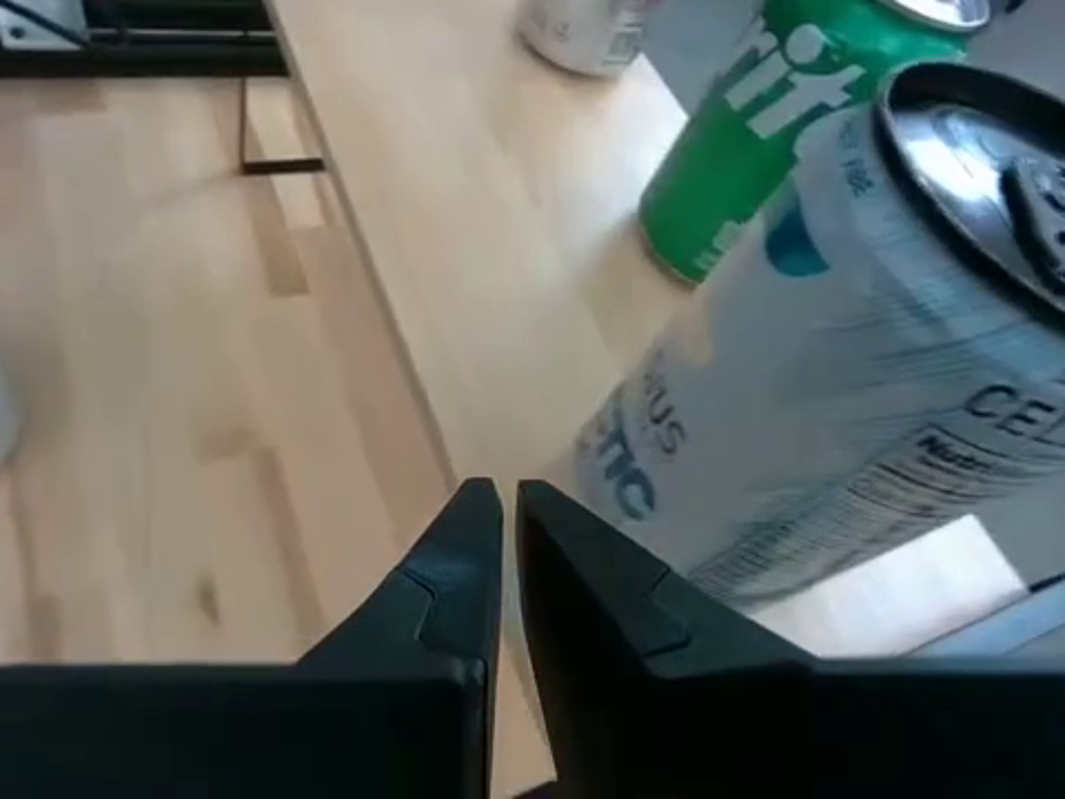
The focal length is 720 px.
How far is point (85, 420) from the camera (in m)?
0.354
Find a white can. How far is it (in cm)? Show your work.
Pixel: (582, 32)
Edge pixels: (524, 38), (642, 38)
Apparent size = 642 − 524 = 118 px
True size ≈ 5.6 cm
Distance from the camera = focal length × true size ÷ apparent size = 720 × 5.6 ÷ 118 = 34.2 cm
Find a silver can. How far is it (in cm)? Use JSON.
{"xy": [908, 354], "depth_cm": 9.8}
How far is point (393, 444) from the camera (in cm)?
38.9
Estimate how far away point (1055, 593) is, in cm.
21.8
